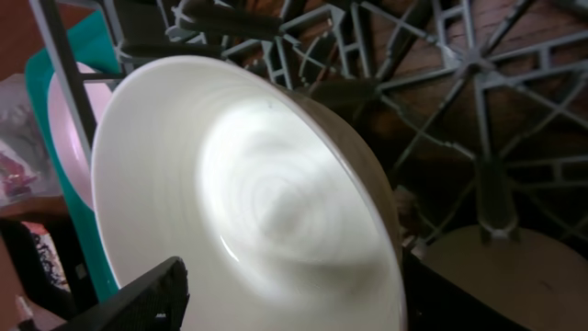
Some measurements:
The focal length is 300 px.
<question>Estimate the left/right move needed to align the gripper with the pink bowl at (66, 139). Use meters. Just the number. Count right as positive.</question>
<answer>-0.30</answer>
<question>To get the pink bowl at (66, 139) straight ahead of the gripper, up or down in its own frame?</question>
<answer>down</answer>
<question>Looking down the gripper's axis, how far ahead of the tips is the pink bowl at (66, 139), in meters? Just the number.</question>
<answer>0.30</answer>
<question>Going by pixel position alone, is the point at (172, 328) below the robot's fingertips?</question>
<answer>yes</answer>
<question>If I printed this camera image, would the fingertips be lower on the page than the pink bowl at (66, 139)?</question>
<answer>yes</answer>
